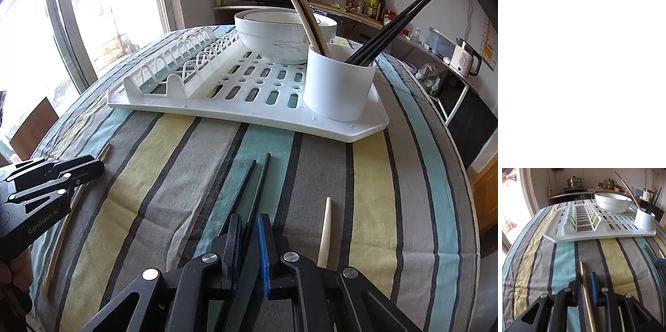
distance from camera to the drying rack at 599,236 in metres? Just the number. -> 0.170
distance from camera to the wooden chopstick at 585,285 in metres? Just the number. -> 0.114
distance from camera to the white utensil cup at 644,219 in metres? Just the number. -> 0.173
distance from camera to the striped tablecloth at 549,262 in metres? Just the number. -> 0.149
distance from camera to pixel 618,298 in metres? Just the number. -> 0.062
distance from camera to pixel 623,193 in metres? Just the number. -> 0.860
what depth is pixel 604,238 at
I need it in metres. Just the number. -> 0.175
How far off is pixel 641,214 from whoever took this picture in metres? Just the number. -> 0.175
